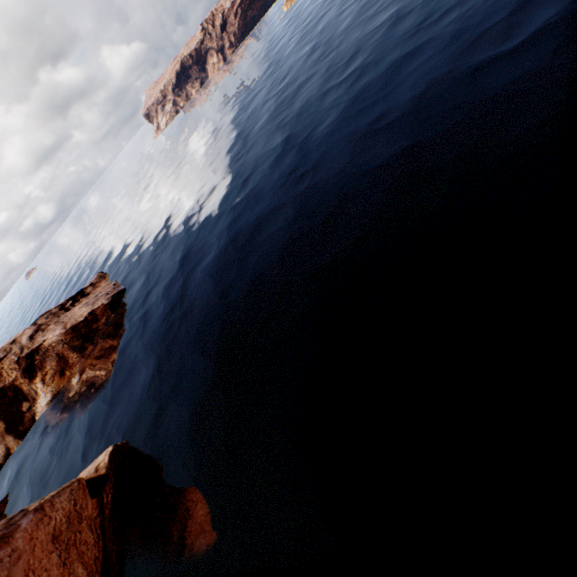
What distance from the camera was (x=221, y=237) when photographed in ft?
109

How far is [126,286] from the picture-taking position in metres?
47.2

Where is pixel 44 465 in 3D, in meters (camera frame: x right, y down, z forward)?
(-26.73, 19.42, 31.62)

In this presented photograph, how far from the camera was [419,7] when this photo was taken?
31578 millimetres

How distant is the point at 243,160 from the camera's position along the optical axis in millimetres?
42469

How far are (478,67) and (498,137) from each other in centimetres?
840

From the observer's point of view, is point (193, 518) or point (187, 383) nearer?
point (193, 518)

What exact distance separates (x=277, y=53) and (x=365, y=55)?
44.6m

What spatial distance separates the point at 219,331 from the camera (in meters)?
23.8

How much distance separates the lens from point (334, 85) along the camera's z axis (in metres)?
35.6

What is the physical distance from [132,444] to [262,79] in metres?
70.4

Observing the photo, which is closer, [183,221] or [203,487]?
[203,487]

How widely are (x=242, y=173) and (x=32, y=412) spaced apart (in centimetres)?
4479

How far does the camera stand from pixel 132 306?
4050 cm

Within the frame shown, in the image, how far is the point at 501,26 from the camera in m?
21.1

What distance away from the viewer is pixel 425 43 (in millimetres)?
26844

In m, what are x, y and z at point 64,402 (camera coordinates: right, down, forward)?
(-29.24, 14.89, 37.66)

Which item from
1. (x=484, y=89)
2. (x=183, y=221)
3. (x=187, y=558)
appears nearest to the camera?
(x=187, y=558)

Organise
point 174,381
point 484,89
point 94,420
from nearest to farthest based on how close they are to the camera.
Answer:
point 484,89 < point 174,381 < point 94,420

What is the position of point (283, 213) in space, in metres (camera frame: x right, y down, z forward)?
(-0.47, -7.09, 27.17)

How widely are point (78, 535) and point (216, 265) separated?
861 inches

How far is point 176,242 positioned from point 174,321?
17.2 m

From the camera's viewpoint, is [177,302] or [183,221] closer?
[177,302]
